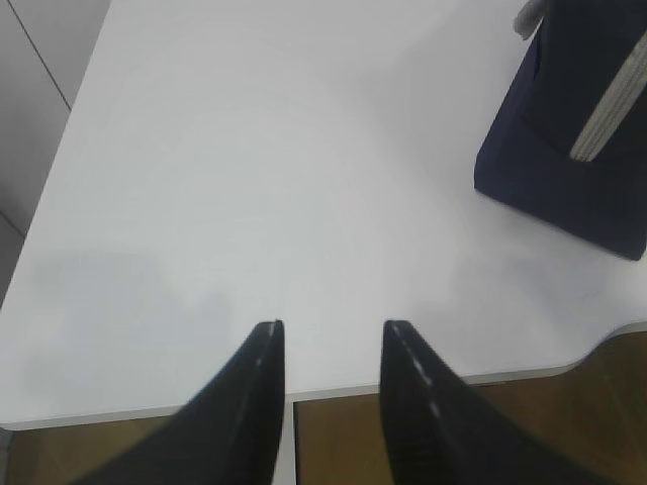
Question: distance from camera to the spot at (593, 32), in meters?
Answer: 0.262 meters

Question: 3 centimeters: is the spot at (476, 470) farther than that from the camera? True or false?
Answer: true

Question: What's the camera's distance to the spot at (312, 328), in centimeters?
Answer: 37.5 centimeters

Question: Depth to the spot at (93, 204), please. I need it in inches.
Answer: 18.3 inches

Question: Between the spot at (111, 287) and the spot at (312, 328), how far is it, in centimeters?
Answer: 17.2 centimeters

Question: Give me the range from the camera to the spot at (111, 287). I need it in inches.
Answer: 16.2 inches

